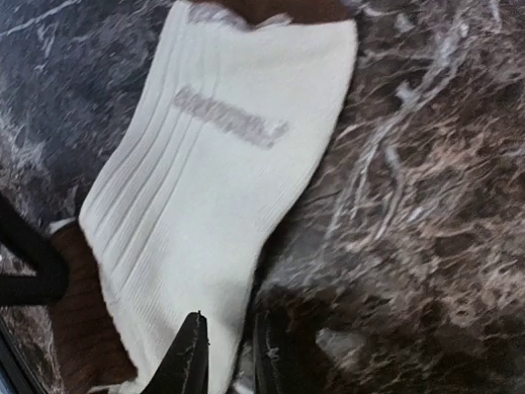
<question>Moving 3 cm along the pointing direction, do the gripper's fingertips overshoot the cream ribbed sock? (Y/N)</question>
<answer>N</answer>
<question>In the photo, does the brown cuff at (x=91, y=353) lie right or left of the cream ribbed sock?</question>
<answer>Left</answer>
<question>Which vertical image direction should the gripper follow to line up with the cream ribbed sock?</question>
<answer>Up</answer>
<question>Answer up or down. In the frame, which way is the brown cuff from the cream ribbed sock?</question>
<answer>Down</answer>
